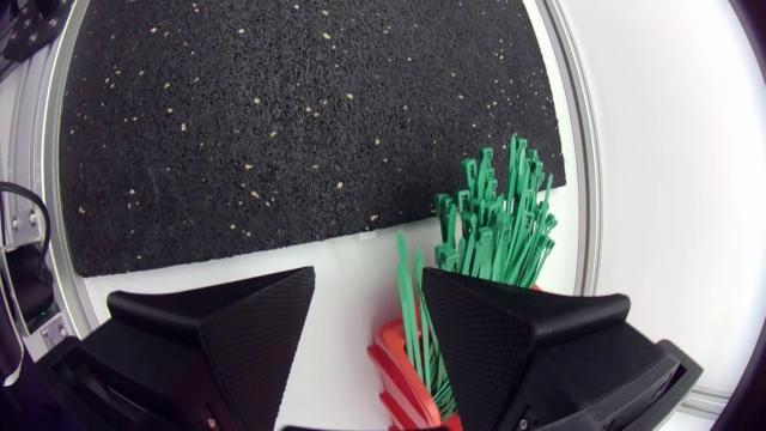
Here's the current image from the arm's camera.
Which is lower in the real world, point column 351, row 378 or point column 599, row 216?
It's point column 351, row 378.
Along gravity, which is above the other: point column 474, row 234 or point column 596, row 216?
Point column 474, row 234 is higher.
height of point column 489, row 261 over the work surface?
It's 0.093 m up.
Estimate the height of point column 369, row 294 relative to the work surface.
Its height is 0.000 m.
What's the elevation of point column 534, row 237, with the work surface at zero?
It's 0.093 m up.
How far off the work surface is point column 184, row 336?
Its height is 0.159 m.
